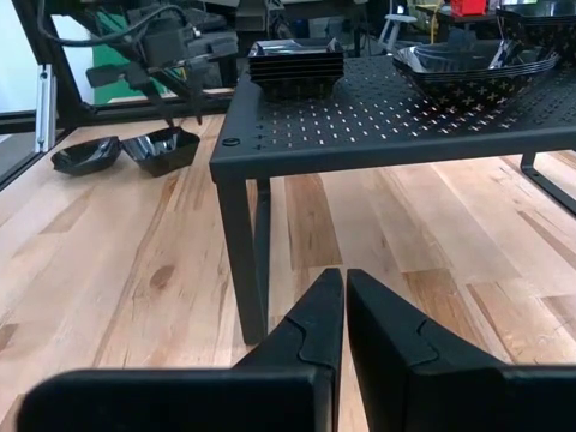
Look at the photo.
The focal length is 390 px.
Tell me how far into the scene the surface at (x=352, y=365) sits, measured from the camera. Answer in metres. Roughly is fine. 0.25 metres or so.
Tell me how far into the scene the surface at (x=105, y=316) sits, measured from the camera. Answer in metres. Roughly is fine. 0.31 metres or so.
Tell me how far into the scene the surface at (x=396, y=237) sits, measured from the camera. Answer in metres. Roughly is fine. 0.36 metres or so.
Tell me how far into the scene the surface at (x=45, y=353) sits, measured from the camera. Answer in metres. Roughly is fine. 0.28 metres or so.
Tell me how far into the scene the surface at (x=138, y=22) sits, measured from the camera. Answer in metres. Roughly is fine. 0.44 metres or so.
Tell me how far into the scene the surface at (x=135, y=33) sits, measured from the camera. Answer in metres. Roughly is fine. 0.43 metres or so.
